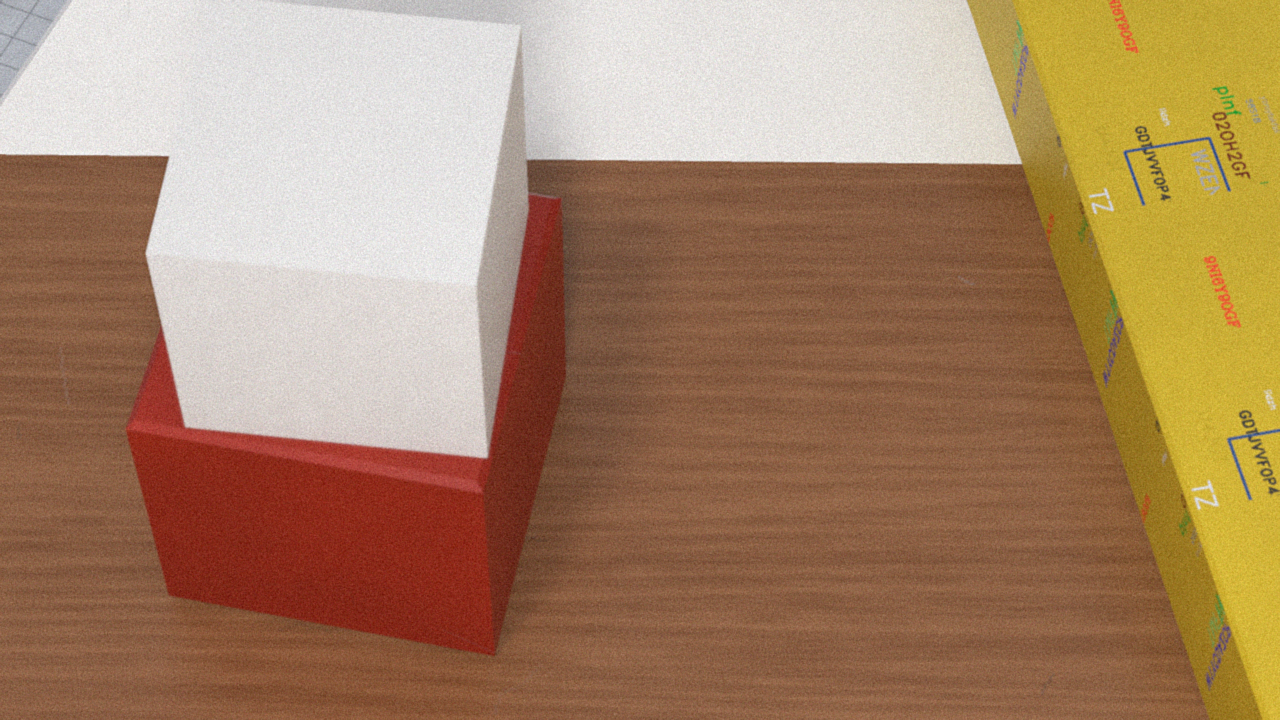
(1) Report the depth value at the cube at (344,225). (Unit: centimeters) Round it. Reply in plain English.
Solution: The depth is 40 centimeters.
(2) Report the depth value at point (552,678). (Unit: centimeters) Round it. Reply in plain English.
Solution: The depth is 47 centimeters.
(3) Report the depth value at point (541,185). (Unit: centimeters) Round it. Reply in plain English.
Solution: The depth is 52 centimeters.
